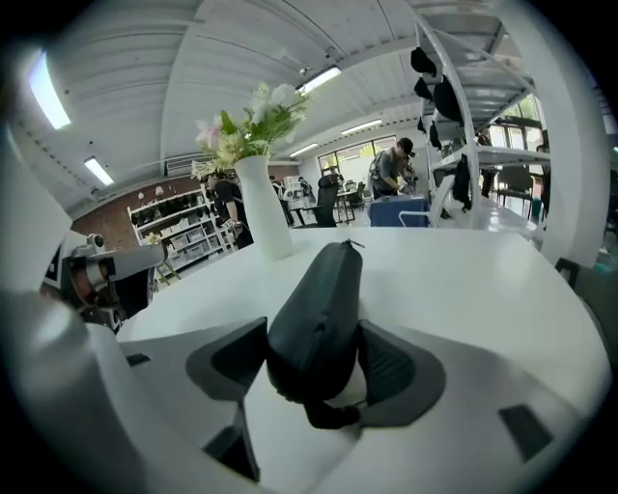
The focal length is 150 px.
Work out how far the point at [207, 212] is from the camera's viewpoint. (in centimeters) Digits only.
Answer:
337.3
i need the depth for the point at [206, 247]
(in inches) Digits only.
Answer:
131.8
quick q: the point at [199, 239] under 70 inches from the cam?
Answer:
no
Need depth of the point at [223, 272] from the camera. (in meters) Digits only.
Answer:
0.344
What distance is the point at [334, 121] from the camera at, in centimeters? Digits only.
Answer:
334.1
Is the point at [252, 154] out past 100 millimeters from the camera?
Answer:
yes
